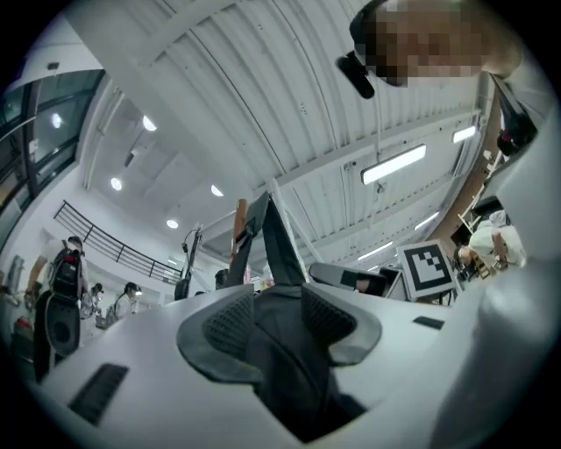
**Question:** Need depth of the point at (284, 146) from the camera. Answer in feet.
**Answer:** 4.3

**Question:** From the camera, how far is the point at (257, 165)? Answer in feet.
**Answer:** 4.6

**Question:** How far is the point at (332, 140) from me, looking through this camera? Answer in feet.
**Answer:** 4.3

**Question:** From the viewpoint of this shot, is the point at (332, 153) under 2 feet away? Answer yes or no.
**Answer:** No.

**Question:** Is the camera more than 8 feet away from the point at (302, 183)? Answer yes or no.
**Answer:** No.

